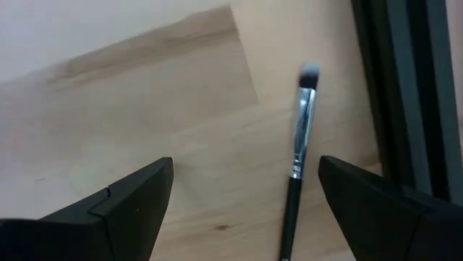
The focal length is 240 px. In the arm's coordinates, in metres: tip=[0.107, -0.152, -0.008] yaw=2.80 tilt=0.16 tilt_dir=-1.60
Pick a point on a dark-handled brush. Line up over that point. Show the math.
Dark-handled brush: pixel (296, 170)
Spot straight below the gripper: (252, 163)
Gap right in the picture ≈ 0.023 m
Gap up in the picture ≈ -0.004 m
Picture right, in the arm's axes = (cos(yaw), sin(yaw)) = (cos(2.80), sin(2.80)) = (-0.942, 0.335)
Picture up, in the arm's axes = (-sin(yaw), cos(yaw)) = (-0.335, -0.942)
Move = gap right × picture right + gap up × picture up = 0.023 × (-0.942, 0.335) + (-0.004) × (-0.335, -0.942) = (-0.020, 0.011) m
Goal = tip + move = (0.107, -0.152) + (-0.020, 0.011) = (0.087, -0.141) m
Distance to move = √((-0.020)² + 0.011²) = 0.023 m
Already lined up (within 0.02 m)? 0.023 ≥ 0.02, so no
